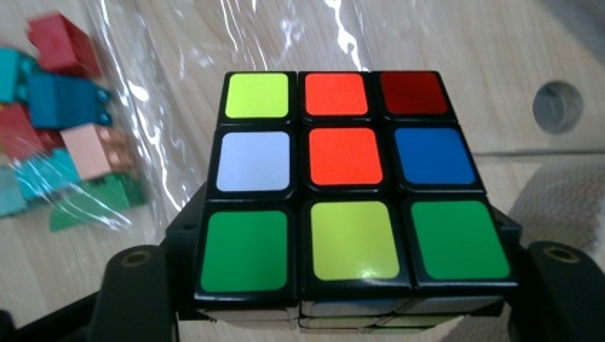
(1) The teal block located at [47, 174] less wide than 1 cm? Answer in JSON.
Solution: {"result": false}
(2) which is deeper the colour cube located at [351, 245] or the teal block located at [47, 174]
Answer in JSON.
Solution: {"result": "teal block"}
(3) i need the depth for the green block located at [106, 195]
Use cm. Answer in JSON.
Solution: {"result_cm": 19.9}
